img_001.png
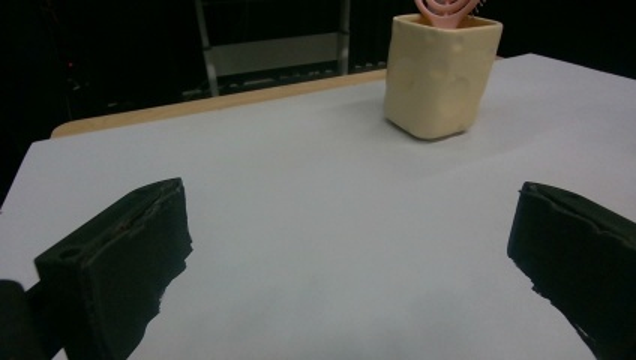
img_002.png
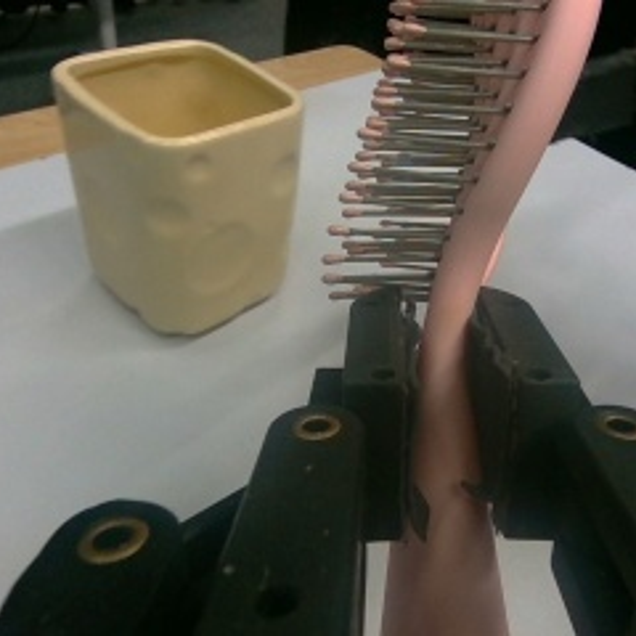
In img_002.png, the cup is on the left.
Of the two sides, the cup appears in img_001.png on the right.
